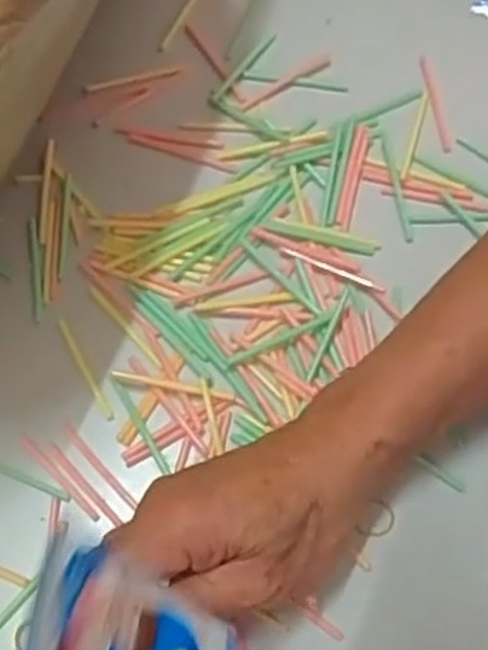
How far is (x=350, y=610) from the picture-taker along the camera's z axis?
37.2 centimetres

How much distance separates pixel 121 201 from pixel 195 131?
61 millimetres

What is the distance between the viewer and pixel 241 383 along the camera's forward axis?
41.2 centimetres

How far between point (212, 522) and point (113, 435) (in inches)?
4.43

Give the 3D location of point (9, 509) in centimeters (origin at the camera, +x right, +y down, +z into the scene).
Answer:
(-11.7, 9.2, 38.8)

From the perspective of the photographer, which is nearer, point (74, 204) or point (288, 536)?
point (288, 536)

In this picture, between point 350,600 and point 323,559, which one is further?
point 350,600

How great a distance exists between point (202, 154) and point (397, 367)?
0.19 meters

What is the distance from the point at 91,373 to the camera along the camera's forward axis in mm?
413

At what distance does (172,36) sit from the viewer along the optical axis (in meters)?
0.50

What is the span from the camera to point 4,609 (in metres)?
0.37

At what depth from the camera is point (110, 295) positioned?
0.43 metres

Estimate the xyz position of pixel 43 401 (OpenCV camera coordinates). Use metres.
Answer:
(-0.103, 0.040, 0.409)

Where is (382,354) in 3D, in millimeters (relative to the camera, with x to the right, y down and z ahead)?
(61, 14, 361)

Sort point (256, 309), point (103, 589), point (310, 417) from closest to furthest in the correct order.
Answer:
point (103, 589) → point (310, 417) → point (256, 309)

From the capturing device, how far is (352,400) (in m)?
0.34

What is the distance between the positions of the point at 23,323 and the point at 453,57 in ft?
1.22

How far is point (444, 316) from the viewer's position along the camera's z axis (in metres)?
0.34

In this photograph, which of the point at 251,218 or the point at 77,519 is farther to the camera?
the point at 251,218

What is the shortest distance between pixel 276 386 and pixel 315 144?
0.459 ft

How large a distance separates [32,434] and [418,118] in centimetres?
27.8

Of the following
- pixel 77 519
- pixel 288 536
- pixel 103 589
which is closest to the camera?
pixel 103 589

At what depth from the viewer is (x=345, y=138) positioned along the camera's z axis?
47.3cm
